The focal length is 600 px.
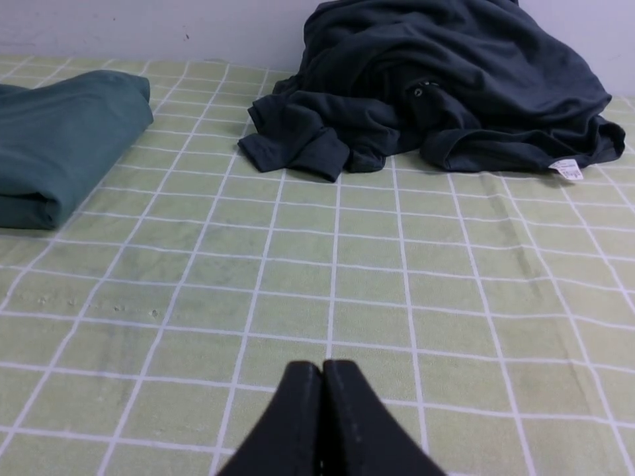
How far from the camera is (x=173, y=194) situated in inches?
18.71

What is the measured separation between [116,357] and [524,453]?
0.696ft

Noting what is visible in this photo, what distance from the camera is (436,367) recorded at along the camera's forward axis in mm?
330

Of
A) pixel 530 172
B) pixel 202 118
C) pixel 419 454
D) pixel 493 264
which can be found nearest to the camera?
pixel 419 454

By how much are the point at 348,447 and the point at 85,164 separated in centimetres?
40.6

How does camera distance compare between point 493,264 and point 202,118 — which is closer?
point 493,264

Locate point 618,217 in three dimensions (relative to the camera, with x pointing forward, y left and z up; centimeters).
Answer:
(48.9, -24.0, 1.7)

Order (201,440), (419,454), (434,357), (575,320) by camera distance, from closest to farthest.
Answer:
(419,454) → (201,440) → (434,357) → (575,320)

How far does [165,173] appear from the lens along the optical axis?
50.3 centimetres

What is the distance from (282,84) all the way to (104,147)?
0.821ft

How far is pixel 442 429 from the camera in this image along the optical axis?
0.966 ft

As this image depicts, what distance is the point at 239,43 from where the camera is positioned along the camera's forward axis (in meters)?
0.74

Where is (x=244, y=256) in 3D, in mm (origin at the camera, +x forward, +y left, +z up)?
(407, 50, -13)

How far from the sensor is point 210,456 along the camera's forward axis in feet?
0.90

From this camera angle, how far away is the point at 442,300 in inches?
14.96

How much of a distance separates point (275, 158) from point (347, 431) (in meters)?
0.45

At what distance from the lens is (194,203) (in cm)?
46.5

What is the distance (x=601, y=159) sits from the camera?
22.83 inches

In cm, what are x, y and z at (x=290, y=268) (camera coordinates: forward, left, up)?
(40.0, 1.8, -2.1)

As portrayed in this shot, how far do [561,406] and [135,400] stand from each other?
21.7 cm

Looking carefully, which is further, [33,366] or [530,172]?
[530,172]

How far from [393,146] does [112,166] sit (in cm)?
24.5

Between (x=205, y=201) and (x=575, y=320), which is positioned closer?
(x=575, y=320)
